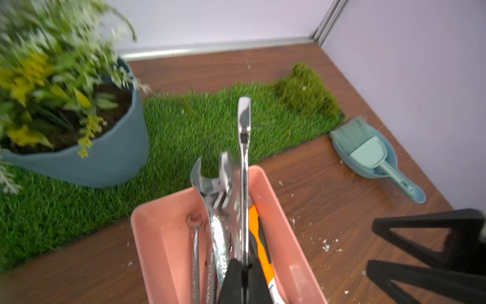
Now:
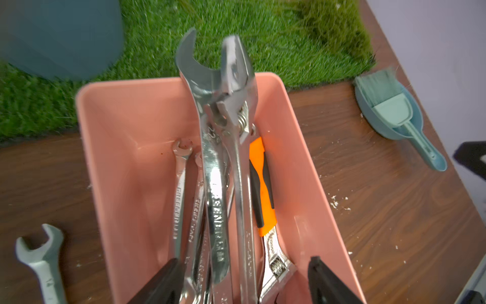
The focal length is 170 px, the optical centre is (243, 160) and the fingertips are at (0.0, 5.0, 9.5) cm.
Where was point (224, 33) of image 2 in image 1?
[220, 124]
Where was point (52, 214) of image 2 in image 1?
[104, 291]
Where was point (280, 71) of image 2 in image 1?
[266, 143]
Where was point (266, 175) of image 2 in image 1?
[261, 236]
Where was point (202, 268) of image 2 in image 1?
out of view
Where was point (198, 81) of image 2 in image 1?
[204, 188]
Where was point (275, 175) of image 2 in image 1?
[269, 234]
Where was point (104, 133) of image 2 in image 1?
[144, 232]
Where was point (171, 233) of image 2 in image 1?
[191, 293]
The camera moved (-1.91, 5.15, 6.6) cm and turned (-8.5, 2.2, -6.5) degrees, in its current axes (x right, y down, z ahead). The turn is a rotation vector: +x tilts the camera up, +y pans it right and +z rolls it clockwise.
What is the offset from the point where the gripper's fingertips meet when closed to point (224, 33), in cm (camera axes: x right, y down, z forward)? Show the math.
In image 1: (220, 124)
Lens distortion: small, but non-square pixels can throw off triangulation
Depth by eye ~ 24.4 cm
Right of the camera ~ -2.6 cm
Down from the camera ~ -17.1 cm
Offset = (right, down, depth) - fingertips = (-2.6, -17.1, 24.4) - (0.0, 5.0, 9.5) = (-2.6, -22.1, 14.9) cm
Would closing now pinch that exact spot? no
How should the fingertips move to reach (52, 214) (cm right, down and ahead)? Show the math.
In image 1: (104, 291)
Lens distortion: small
With the camera's turn undone = (104, 291) rotated by (8.5, -2.2, 6.5) degrees = (94, 243)
Disparity in x = 94 - 52 = 42 px
Pixels from centre = 94 - 243 = -149 px
Depth = (focal length * move right - pixels from centre * move ahead) / disparity = (170 * (-1.91) - (-149) * 6.6) / 42 = (-324.7 - (-983.4)) / 42 = 658.7 / 42 = 15.7 cm
Right of the camera ~ -17.7 cm
Down from the camera ~ 4.6 cm
Offset = (right, down, depth) - fingertips = (-17.7, 4.6, 15.7) - (0.0, 5.0, 9.5) = (-17.7, -0.4, 6.2) cm
Would closing now pinch that exact spot? no
